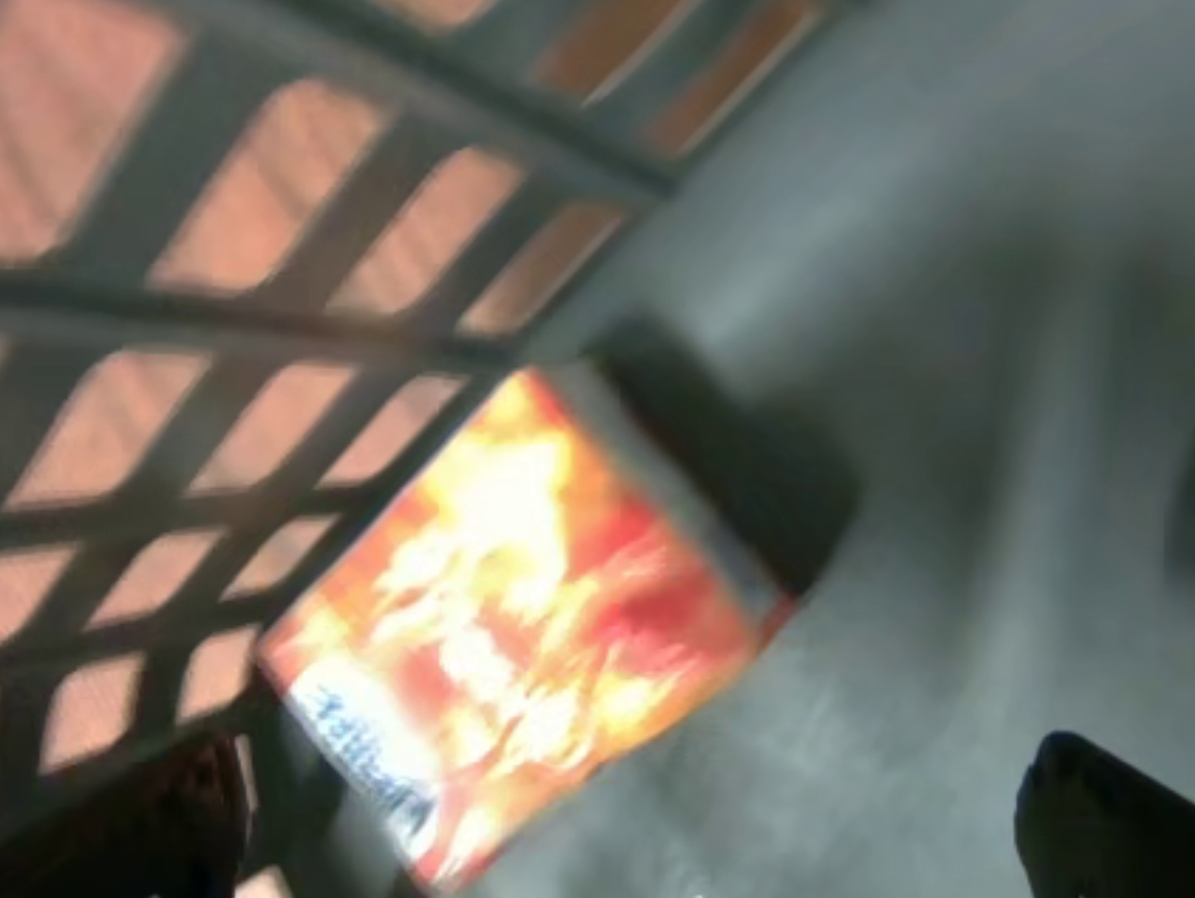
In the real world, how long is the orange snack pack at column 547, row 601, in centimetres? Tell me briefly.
Best guess, 7.2 cm.
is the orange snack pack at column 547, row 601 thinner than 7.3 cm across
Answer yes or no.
Yes.
